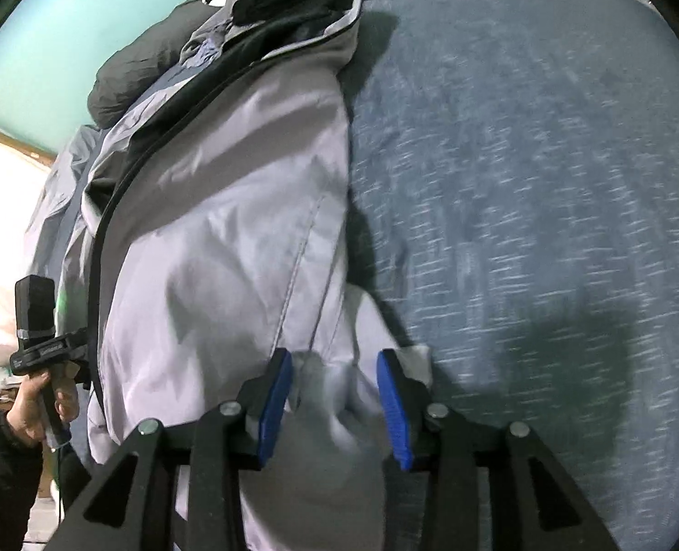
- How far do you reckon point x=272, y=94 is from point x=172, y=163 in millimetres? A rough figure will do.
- About 87 mm
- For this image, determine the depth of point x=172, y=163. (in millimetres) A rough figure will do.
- About 150 mm
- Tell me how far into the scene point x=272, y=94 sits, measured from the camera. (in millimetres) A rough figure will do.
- About 171 mm
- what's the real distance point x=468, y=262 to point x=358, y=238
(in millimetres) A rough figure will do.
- About 66 mm
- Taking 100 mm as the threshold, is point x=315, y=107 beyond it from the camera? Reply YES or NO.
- YES
